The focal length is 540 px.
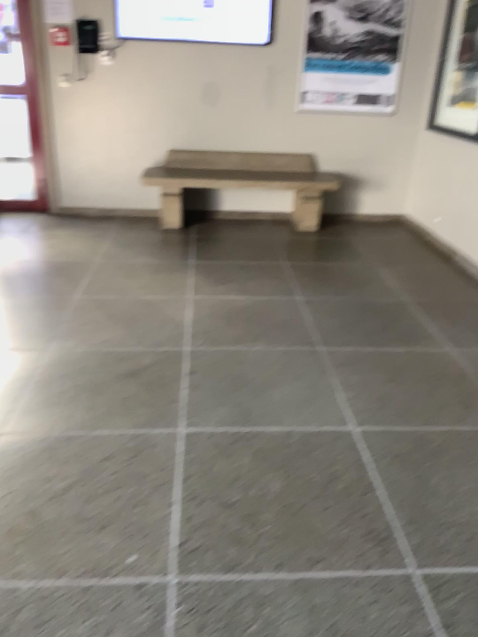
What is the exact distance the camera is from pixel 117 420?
7.13 ft

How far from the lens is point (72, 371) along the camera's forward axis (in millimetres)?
2504

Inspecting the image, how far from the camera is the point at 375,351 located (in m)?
2.81

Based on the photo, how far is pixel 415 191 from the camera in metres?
4.83

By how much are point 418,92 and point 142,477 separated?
4279 millimetres

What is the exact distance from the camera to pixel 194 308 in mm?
3191

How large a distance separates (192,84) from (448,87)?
2.12m

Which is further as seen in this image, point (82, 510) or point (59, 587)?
point (82, 510)

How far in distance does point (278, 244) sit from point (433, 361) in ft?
6.68

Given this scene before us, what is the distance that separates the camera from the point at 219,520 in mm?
1715

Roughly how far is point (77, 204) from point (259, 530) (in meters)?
4.01

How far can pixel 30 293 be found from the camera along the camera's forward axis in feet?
10.8

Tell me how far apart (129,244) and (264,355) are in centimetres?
205

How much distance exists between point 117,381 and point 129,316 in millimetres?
693

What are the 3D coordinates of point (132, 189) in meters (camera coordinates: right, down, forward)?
(-0.98, -1.15, 4.89)

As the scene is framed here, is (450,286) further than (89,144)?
No

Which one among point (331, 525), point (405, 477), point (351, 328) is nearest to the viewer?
point (331, 525)

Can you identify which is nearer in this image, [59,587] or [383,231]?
[59,587]

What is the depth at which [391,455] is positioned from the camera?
2043mm

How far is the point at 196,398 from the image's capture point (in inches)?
92.0

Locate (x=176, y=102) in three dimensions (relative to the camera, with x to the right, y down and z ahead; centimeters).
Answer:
(-55, -188, 473)

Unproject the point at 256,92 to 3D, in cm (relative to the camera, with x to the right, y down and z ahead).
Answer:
(14, -197, 474)

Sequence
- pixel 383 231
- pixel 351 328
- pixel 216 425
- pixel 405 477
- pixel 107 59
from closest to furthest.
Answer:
pixel 405 477, pixel 216 425, pixel 351 328, pixel 107 59, pixel 383 231
